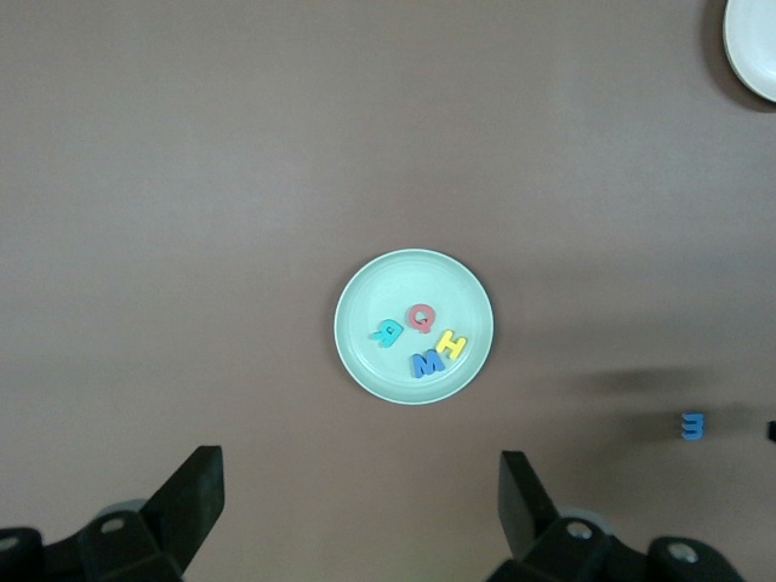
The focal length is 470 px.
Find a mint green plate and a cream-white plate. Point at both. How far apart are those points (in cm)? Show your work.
Mint green plate: at (401, 280), depth ≈ 60.1 cm
Cream-white plate: at (754, 41), depth ≈ 55.3 cm
Gap in the image plane ≈ 50.2 cm
Depth gap = 60.1 - 55.3 = 4.8 cm
Total distance = √(gap in the image plane² + depth gap²) = √(50.2² + 4.8²) = 50.4 cm
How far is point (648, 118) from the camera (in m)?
0.576
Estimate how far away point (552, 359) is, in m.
0.622
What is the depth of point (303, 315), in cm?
61.3
